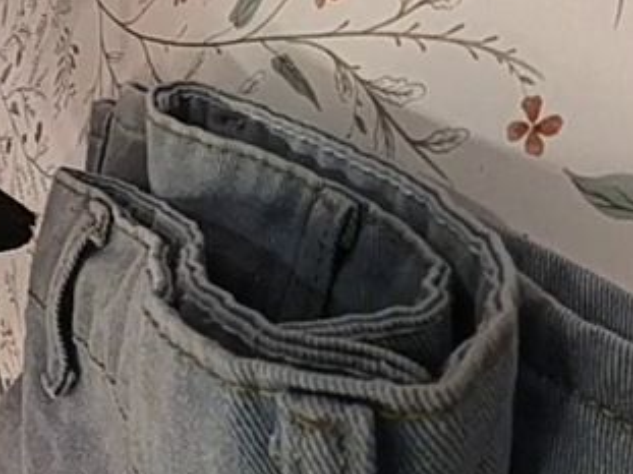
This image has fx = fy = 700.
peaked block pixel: No peaked block in this image.
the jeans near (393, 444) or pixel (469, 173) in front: The jeans near (393, 444).
